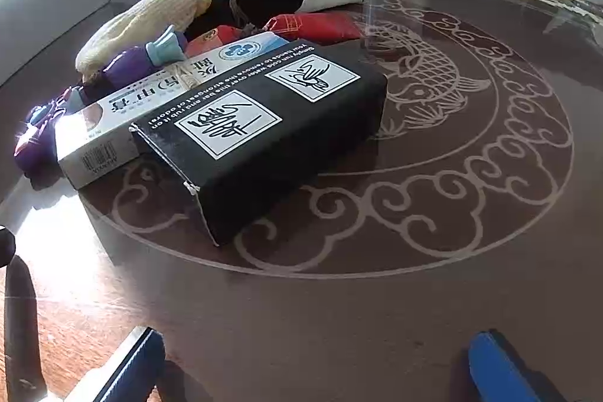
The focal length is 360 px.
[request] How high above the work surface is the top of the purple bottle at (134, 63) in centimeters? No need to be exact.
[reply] About 4 cm.
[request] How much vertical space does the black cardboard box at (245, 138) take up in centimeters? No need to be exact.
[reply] About 3 cm.
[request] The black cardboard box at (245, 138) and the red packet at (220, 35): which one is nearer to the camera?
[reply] The black cardboard box.
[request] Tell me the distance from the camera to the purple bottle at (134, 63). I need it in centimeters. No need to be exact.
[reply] About 17 cm.
